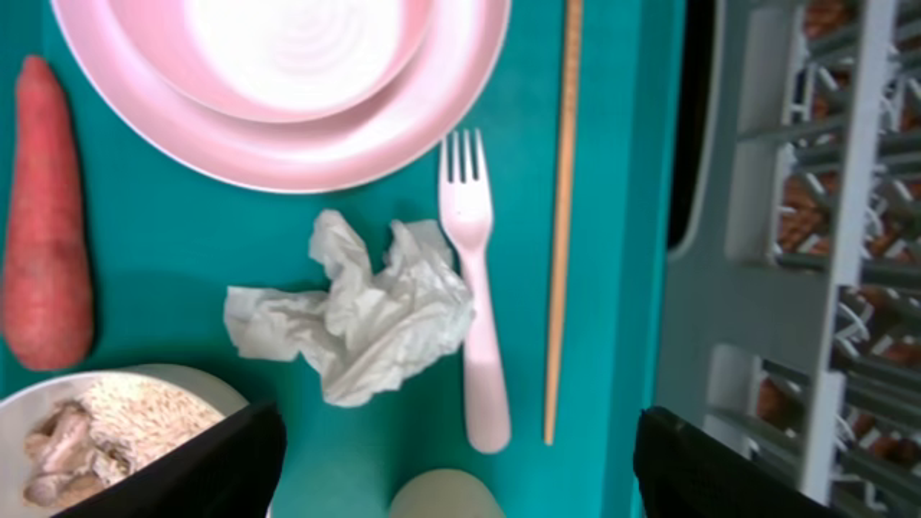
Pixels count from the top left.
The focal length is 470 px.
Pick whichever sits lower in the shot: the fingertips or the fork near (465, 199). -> The fingertips
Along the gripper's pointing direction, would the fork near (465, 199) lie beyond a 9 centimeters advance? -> Yes
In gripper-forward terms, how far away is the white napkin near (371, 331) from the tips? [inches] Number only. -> 3.4
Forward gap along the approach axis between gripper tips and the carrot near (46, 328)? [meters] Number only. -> 0.085
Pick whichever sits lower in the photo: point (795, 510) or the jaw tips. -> Point (795, 510)
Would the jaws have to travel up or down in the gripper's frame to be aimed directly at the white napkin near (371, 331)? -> down
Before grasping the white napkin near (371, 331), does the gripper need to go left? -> Yes
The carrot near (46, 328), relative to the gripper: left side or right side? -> left
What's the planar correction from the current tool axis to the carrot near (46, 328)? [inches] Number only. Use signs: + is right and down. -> [-6.6, 1.4]
